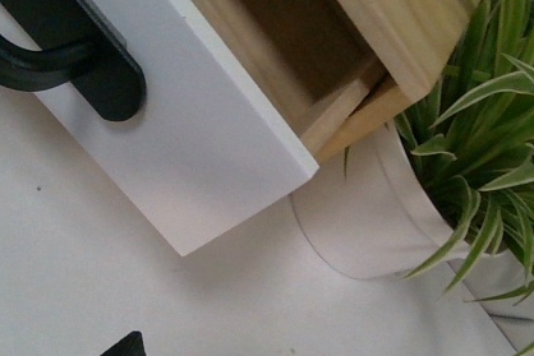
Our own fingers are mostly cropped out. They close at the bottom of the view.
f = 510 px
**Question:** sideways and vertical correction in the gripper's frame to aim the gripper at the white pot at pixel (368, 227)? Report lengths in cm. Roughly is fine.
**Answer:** right by 4, then down by 13

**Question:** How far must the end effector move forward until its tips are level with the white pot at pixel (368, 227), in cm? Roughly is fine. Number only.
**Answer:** 28

